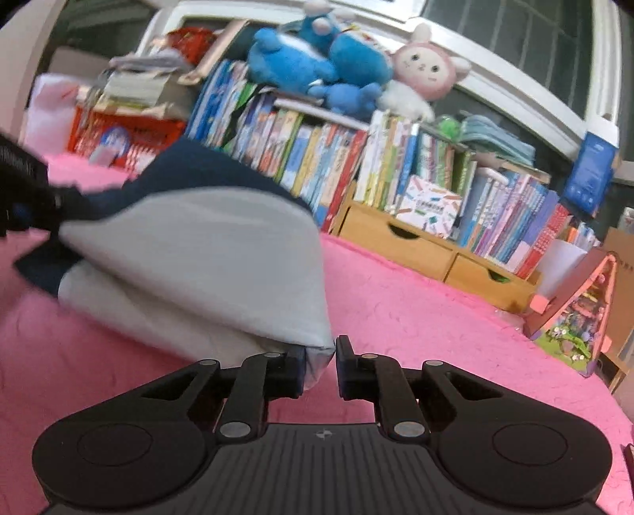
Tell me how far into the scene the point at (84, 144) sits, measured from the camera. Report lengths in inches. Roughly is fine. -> The camera is 19 in from the point at (84, 144).
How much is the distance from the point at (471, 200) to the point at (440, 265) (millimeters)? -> Around 158 mm.
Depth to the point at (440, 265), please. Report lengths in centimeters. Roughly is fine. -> The point at (440, 265) sits about 56 cm away.
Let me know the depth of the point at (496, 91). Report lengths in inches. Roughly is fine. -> 23 in from the camera.
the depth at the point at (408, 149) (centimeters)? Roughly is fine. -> Roughly 57 cm.
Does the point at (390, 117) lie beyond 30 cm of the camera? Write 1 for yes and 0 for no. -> 1
